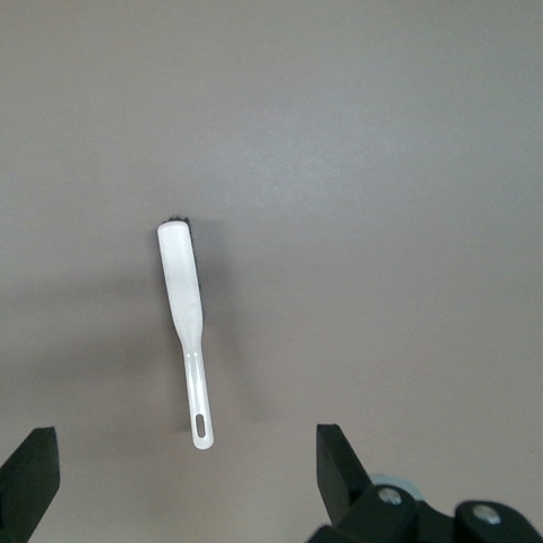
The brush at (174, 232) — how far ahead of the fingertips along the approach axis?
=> 14.4 inches ahead.
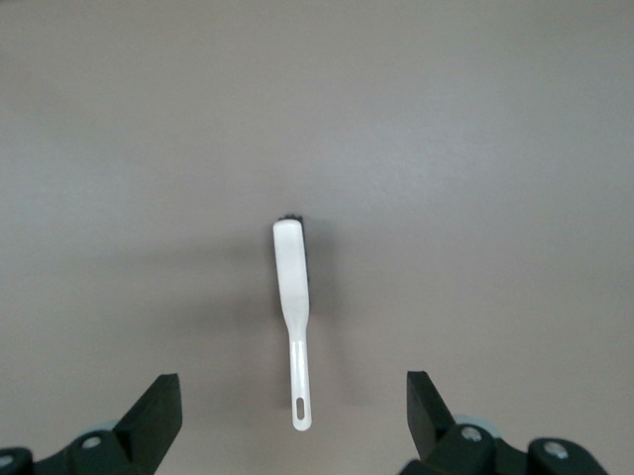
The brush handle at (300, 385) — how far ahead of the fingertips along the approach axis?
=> 12.6 inches ahead.
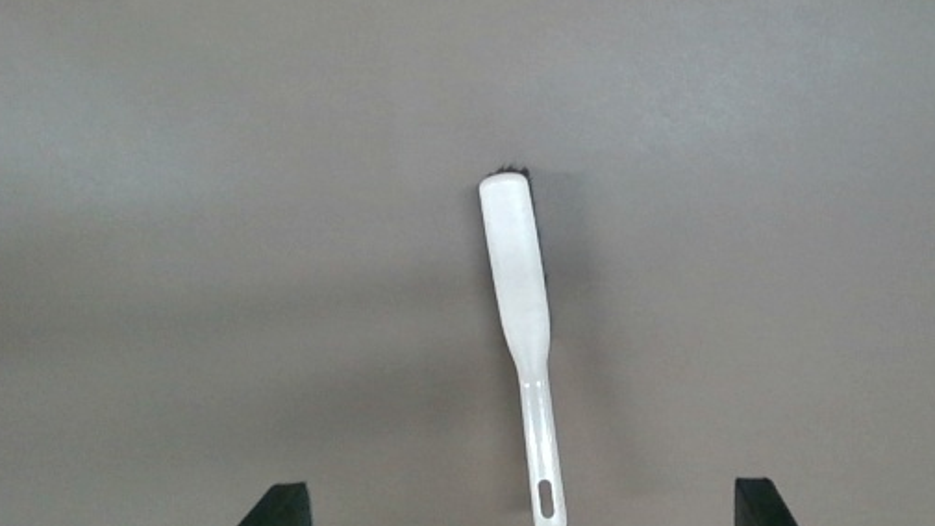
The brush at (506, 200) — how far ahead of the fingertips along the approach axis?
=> 15.2 inches ahead.
